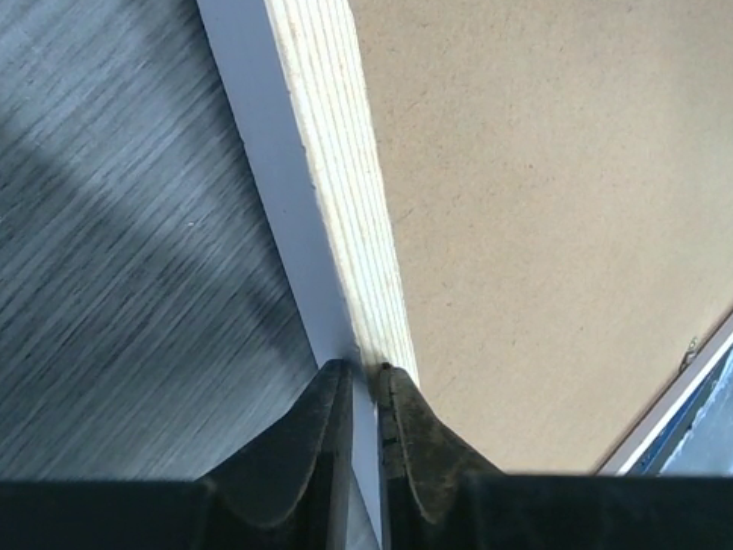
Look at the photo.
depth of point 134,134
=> 0.105 meters
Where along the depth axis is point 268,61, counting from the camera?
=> 0.099 meters
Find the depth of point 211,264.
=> 0.127 meters
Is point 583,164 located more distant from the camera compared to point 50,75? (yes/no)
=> yes
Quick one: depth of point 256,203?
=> 0.129 meters
